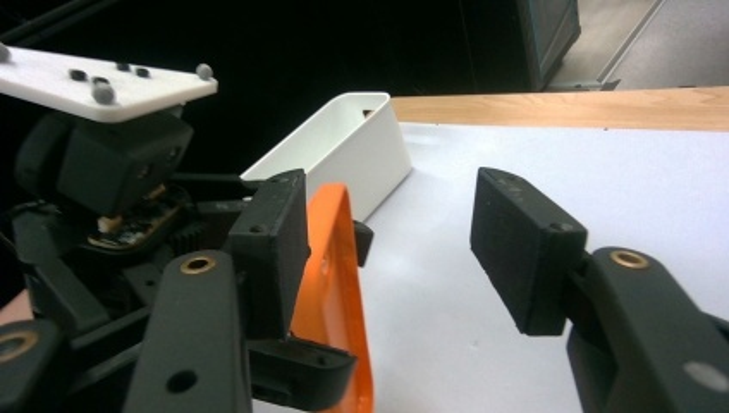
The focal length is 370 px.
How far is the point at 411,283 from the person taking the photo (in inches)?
12.61

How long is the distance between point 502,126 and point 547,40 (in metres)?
1.472

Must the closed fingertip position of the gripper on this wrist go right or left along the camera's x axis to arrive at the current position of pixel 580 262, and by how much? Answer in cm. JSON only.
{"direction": "right", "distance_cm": 3.7}

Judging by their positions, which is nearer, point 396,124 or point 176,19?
point 396,124

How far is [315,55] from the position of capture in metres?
1.322

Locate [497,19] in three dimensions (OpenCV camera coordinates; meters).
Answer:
(0.496, -0.691, 1.365)

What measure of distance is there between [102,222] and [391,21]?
1.539m

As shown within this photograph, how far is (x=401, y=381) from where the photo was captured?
0.853 feet

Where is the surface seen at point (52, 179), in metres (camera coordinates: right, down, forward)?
(-0.103, -0.009, 0.122)

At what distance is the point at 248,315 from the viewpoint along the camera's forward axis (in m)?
0.078

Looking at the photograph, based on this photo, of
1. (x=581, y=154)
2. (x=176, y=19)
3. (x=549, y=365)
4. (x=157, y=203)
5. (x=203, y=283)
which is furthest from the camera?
(x=176, y=19)

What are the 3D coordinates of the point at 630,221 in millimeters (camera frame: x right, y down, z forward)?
(198, 10, 274)

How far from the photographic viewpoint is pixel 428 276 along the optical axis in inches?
12.50

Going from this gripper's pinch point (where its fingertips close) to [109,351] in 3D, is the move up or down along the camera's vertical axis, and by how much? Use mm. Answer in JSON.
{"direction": "down", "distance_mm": 27}

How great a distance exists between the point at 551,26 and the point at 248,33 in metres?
1.288

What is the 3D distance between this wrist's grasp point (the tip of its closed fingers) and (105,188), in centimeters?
9.8

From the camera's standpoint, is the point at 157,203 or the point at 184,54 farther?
the point at 184,54

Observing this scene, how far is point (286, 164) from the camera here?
42.3cm

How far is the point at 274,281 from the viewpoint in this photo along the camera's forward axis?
0.256 feet

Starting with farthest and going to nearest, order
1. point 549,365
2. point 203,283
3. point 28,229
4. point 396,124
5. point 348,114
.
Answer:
point 348,114, point 396,124, point 549,365, point 28,229, point 203,283

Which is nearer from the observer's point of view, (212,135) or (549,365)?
(549,365)

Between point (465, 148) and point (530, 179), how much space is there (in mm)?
101

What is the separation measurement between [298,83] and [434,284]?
1127 mm

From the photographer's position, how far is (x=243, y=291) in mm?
75

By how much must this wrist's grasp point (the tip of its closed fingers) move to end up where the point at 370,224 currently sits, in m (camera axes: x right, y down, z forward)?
(-0.001, 0.010, 0.293)

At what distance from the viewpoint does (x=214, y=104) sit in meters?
1.065

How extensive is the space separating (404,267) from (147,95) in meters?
0.258
